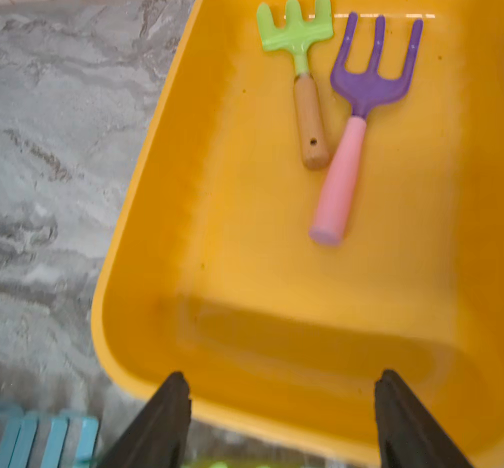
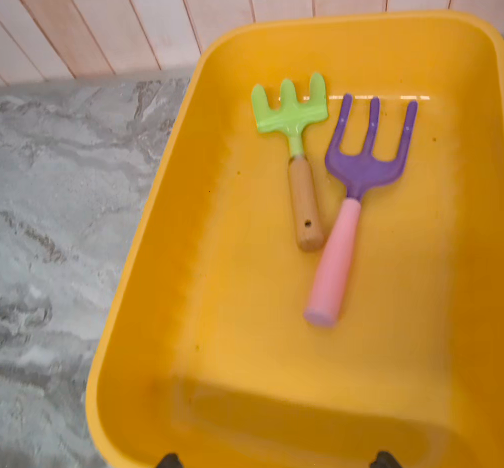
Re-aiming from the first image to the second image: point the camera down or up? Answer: Up
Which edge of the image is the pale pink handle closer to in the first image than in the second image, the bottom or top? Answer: Top
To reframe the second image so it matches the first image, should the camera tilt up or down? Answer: Down
